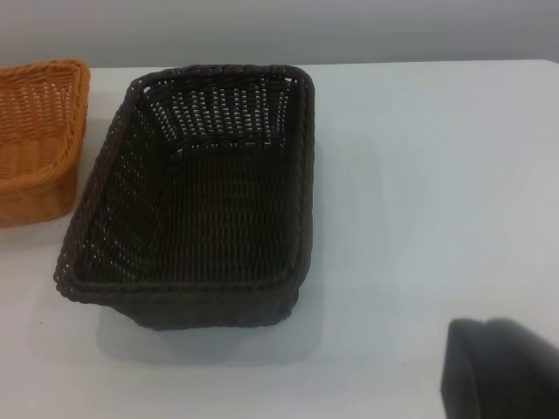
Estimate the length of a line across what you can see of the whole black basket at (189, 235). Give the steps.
Actual span ≈ 18.7 cm
Edge pixels: (83, 193), (311, 199)
Span in the image = √((311 - 83)² + (199 - 193)²) = 228 px
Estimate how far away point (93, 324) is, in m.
0.468
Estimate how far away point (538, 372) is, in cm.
10.2
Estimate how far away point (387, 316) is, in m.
0.457
